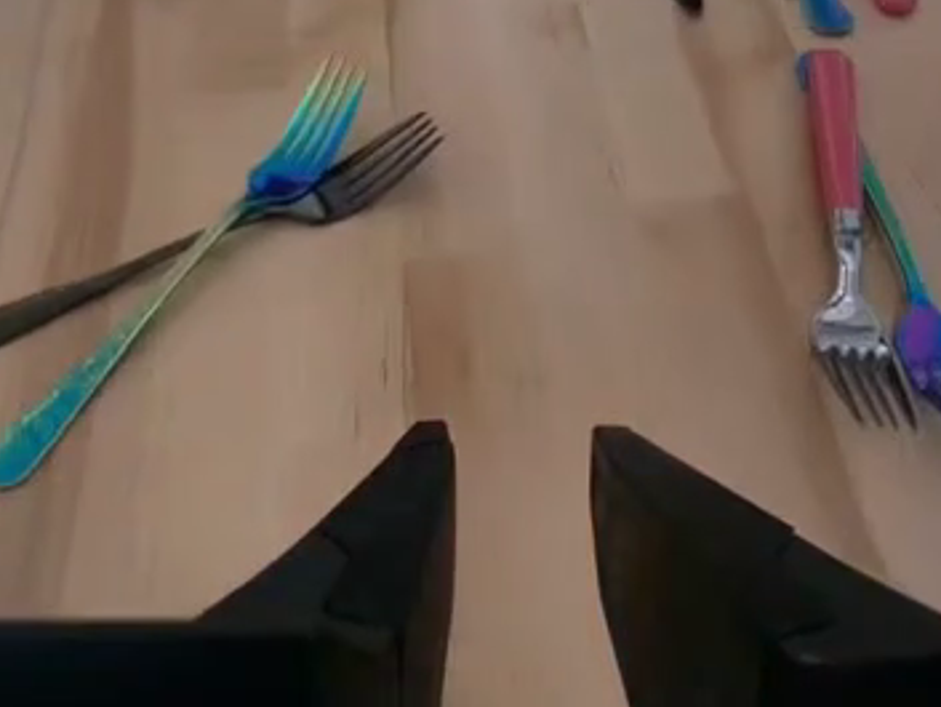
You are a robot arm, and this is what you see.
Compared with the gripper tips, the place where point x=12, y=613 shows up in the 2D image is lower.
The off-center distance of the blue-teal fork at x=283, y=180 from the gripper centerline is 8.2cm left.
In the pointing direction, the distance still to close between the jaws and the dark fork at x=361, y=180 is 24.8cm.
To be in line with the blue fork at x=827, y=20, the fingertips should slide 15.7cm right.
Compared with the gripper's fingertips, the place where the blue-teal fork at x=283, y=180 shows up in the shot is higher.
